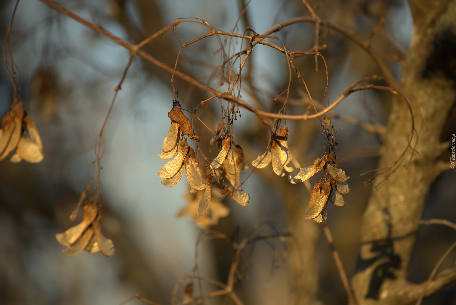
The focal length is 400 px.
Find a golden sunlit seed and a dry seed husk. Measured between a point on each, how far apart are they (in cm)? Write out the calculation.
Golden sunlit seed: pixel (221, 153), depth ≈ 25.0 cm
Dry seed husk: pixel (280, 152), depth ≈ 24.8 cm
Difference across the image ≈ 3.6 cm
Depth difference = 25.0 − 24.8 = 0.2 cm
Straight-line distance = √(difference across the image² + depth difference²) = √(3.6² + 0.2²) = 3.6 cm
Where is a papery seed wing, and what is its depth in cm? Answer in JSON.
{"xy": [16, 129], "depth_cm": 26.8}
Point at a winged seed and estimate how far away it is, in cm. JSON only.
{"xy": [193, 171], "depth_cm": 25.7}
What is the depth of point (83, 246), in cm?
28.4
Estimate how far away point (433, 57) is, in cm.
35.9
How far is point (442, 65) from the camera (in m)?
0.36
